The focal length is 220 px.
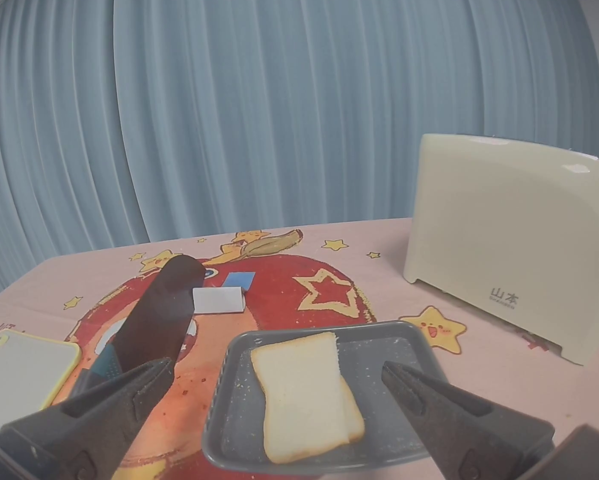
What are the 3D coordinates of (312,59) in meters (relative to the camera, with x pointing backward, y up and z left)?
(-0.709, 0.678, -0.061)

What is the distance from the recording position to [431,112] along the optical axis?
0.812 m

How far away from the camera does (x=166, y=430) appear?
10.3 cm

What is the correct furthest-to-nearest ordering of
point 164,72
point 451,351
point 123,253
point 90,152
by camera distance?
point 90,152 > point 164,72 > point 123,253 > point 451,351

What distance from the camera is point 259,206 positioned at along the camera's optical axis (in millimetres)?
933

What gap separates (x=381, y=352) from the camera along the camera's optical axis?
158 mm

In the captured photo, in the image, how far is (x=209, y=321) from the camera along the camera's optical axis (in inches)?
8.15

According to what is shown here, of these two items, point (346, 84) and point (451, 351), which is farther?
point (346, 84)

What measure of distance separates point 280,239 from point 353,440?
0.325 metres

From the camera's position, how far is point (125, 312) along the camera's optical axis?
22.0 centimetres

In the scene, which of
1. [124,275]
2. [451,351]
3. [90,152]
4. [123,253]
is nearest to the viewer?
[451,351]

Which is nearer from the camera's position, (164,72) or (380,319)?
(380,319)

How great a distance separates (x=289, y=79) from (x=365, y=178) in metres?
0.495

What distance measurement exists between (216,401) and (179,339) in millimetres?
81

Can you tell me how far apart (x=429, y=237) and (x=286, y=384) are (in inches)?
7.51

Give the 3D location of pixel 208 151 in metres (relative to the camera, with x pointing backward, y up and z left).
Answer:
(-0.837, 0.366, 0.366)

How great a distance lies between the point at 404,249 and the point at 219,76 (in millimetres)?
883

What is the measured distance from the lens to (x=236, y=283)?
0.891 feet

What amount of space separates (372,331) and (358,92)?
35.78 inches

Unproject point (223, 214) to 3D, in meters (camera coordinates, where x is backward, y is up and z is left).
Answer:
(-0.938, 0.114, 0.331)

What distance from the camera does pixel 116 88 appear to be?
0.673 metres

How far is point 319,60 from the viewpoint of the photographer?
0.714m

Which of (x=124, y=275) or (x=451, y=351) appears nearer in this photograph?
(x=451, y=351)
